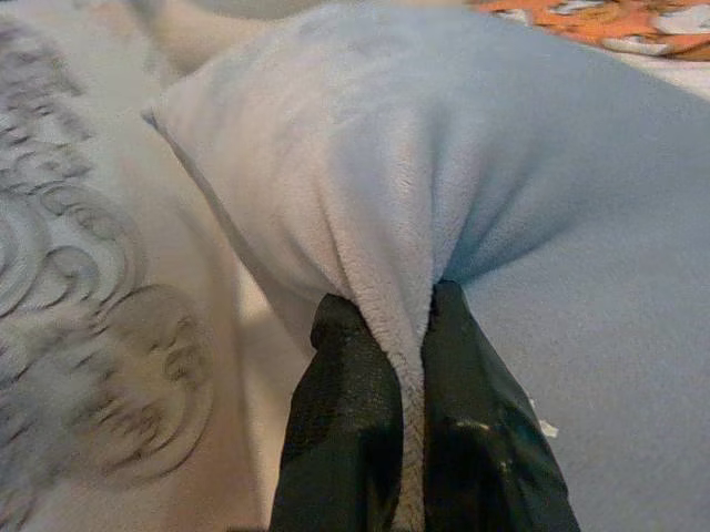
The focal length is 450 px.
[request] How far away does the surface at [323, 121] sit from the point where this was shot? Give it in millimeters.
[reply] About 107 mm.
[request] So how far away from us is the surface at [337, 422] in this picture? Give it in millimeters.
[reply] About 60 mm.
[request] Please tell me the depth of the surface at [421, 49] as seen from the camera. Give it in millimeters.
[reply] About 143 mm.
